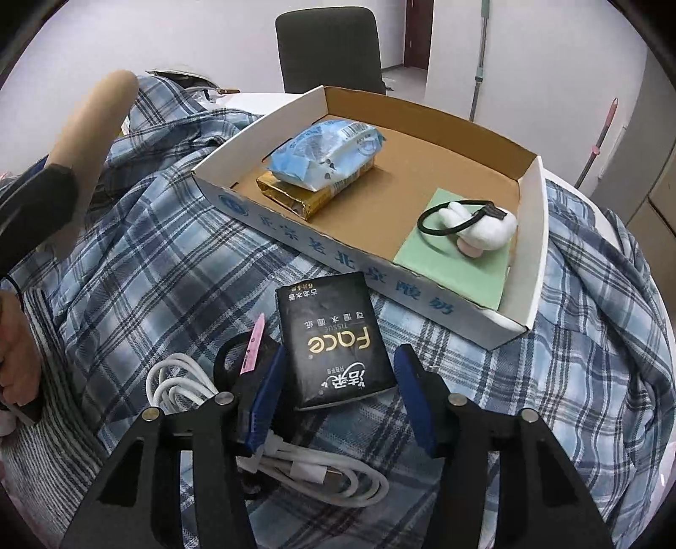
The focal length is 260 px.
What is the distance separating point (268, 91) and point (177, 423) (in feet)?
7.304

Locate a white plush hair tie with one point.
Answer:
[482,228]

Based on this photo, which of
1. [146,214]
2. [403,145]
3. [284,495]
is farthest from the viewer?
[403,145]

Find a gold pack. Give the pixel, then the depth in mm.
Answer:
[296, 203], 170 mm

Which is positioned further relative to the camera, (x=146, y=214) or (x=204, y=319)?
(x=146, y=214)

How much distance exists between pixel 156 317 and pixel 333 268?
0.421 feet

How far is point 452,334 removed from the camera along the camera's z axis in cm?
13.7

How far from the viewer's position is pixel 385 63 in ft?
7.739

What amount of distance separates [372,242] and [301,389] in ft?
0.342

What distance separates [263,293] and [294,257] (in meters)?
0.031

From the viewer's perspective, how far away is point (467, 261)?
146 mm

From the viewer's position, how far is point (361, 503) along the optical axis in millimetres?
88

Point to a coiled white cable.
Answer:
(186,384)

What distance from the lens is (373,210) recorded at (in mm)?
183

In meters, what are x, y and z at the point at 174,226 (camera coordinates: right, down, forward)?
(-0.143, -0.049, 0.193)

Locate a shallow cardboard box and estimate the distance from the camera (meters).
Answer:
(528, 237), 0.140 meters

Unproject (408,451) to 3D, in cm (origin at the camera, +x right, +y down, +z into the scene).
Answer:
(3.6, 8.4, 10.6)

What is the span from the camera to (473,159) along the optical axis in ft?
0.685

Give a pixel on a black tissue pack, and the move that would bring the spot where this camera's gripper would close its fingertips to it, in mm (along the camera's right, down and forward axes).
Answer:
(334, 342), offset (-2, -9, -15)

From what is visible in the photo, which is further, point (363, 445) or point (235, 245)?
point (235, 245)

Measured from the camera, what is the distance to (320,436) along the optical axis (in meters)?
0.113

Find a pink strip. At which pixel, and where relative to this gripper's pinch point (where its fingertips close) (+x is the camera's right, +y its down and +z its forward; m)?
(254, 351), offset (-0.043, -0.001, -0.004)

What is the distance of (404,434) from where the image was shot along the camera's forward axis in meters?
0.111
